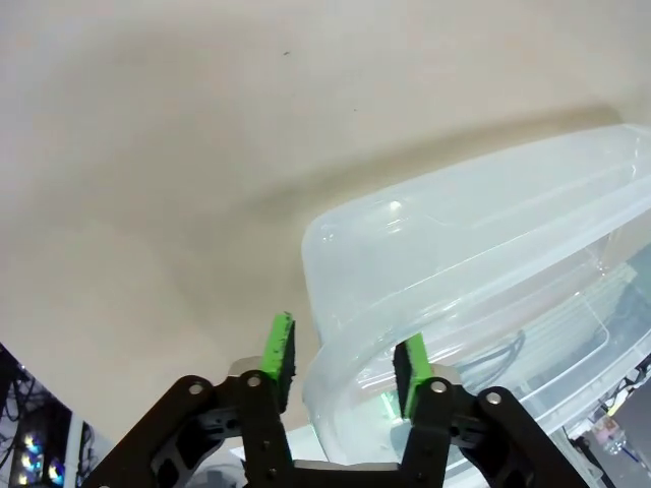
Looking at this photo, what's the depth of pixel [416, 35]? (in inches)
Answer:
Roughly 5.9 inches.
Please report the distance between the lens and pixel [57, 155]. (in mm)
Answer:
Estimated at 132 millimeters.
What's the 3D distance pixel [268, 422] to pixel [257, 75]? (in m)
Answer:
~0.132 meters
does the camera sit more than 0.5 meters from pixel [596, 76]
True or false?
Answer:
false
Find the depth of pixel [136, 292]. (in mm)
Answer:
Roughly 181 millimeters from the viewpoint.
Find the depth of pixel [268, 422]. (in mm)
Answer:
About 94 millimeters from the camera.
